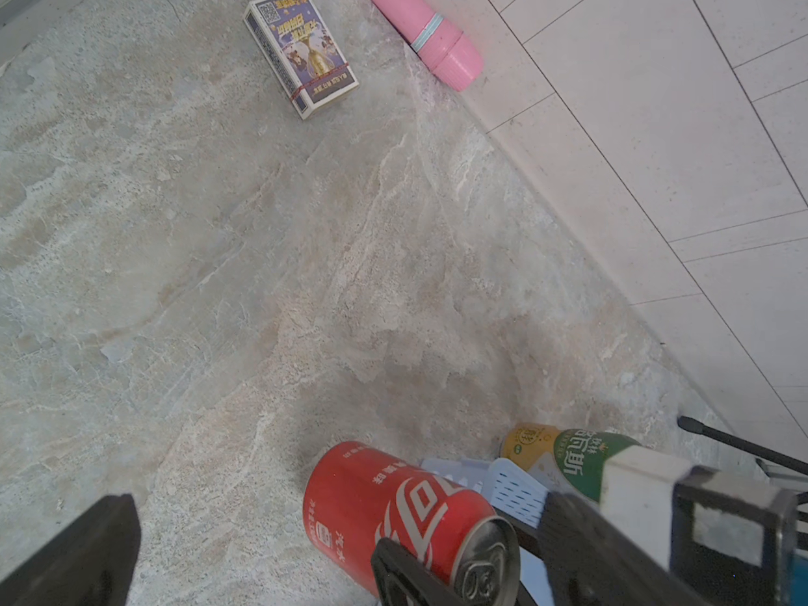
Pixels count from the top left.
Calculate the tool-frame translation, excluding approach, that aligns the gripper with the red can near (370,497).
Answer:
It's 1.6 cm to the right and 12.9 cm down.
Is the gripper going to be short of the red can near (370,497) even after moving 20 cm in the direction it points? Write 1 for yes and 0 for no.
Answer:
0
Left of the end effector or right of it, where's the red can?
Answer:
My answer: right.
